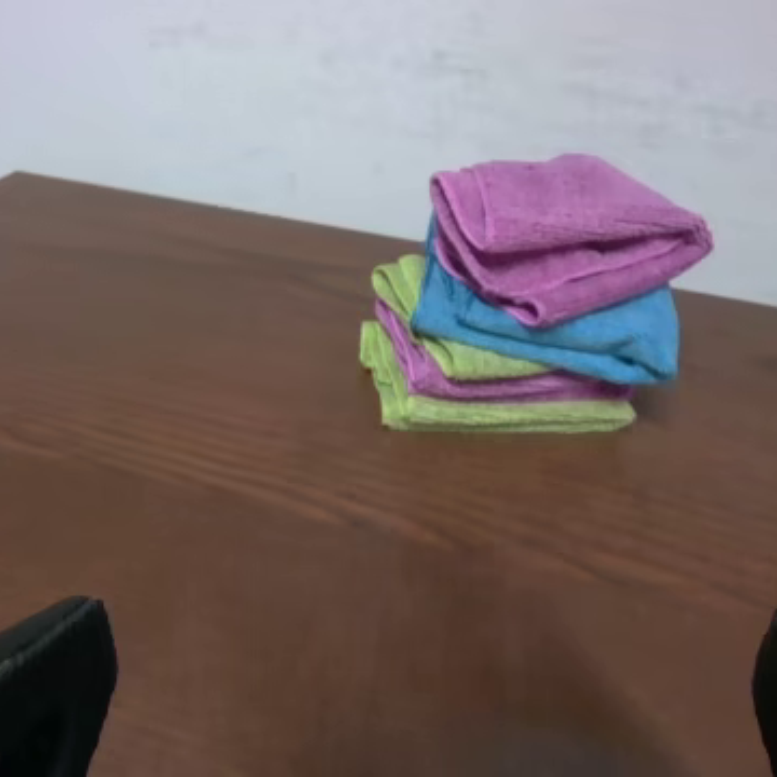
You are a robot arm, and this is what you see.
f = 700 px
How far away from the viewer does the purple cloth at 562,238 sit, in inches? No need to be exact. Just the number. 15
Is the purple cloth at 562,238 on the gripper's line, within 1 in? no
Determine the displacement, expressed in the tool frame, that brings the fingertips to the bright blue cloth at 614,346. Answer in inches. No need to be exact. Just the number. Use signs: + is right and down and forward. 4, 3, 12
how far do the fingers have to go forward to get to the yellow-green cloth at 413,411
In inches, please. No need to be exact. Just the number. 12
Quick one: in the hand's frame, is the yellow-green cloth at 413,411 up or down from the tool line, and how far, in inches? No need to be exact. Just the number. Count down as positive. 5
